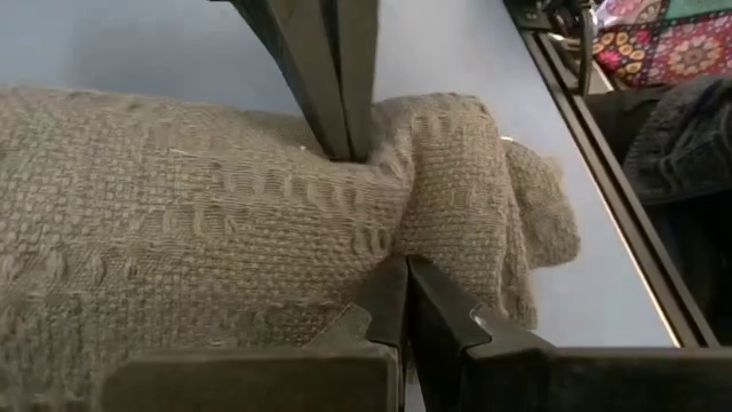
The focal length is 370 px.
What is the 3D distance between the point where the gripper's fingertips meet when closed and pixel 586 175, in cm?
9.5

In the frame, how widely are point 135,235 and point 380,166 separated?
5.6cm

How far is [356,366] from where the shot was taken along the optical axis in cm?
3.5

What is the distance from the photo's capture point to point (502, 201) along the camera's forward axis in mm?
91

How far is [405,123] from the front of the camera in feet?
0.30

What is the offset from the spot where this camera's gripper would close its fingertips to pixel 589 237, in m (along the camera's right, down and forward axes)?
(0.074, -0.009, 0.030)

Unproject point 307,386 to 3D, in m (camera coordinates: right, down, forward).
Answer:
(-0.006, 0.017, 0.036)

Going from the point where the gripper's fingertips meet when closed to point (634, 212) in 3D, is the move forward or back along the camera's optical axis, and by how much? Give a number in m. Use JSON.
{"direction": "forward", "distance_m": 0.039}

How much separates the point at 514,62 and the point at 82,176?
0.17m

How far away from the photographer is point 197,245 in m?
0.08

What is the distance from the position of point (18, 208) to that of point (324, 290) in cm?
6.4

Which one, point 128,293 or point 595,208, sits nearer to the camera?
point 128,293

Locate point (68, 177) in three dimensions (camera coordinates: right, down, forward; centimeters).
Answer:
(-6.3, -0.7, 7.7)

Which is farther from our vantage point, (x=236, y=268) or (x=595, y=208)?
(x=595, y=208)

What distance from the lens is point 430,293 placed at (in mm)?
79

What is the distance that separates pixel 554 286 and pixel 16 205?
148 mm

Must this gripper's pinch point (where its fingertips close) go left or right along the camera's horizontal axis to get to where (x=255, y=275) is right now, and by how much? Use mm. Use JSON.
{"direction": "left", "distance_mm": 36}

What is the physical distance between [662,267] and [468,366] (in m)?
0.13

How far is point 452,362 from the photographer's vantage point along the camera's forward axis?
0.06 m

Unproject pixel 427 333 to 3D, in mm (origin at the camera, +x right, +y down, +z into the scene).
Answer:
(12, 26, 79)

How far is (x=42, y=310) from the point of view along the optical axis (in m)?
0.07

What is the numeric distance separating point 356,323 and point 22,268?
6.5cm

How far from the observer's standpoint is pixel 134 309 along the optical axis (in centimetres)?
7.7

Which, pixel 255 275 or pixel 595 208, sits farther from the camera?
pixel 595 208

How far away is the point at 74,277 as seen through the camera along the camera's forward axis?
2.89 inches
